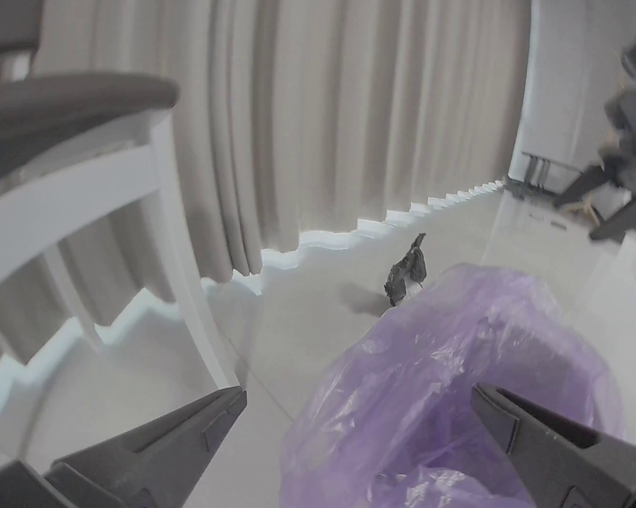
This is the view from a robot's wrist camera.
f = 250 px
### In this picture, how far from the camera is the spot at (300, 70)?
574 mm

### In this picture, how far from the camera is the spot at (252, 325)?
541 mm

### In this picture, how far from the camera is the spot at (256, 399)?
381 mm

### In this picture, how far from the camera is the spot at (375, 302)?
604 mm

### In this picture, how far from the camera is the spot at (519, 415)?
51 mm

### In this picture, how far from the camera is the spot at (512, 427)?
52 mm

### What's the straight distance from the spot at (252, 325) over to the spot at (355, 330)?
230 mm

